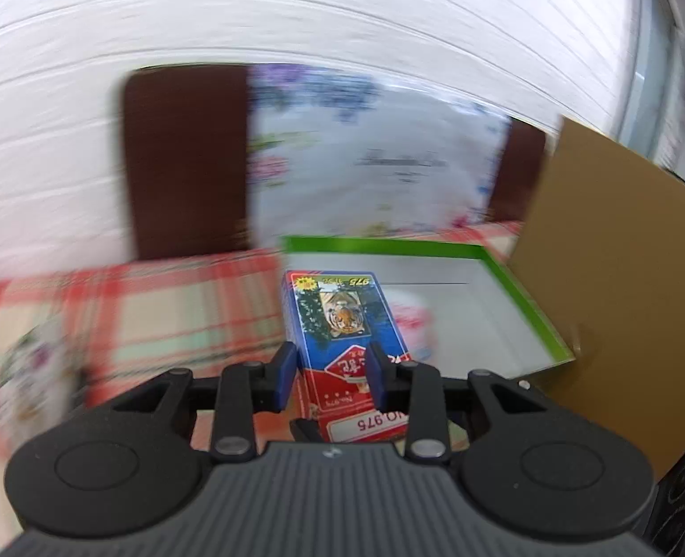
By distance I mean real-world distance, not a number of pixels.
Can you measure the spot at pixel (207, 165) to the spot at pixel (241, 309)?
176 mm or so.
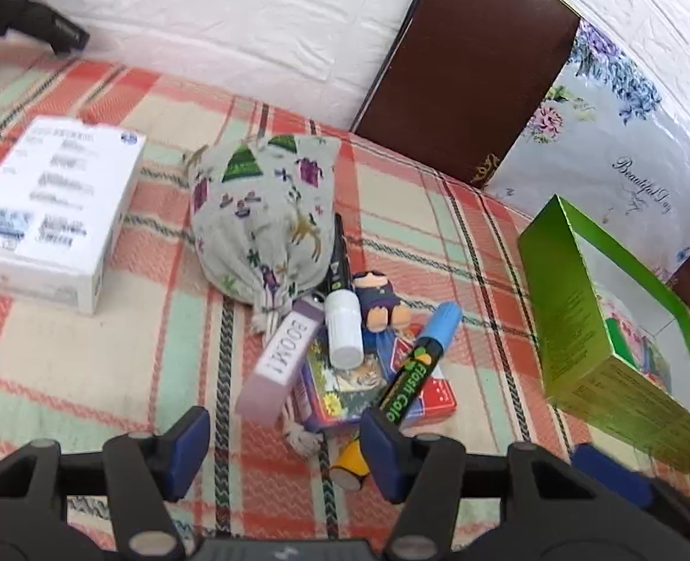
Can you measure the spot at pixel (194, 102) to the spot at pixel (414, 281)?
242 mm or so.
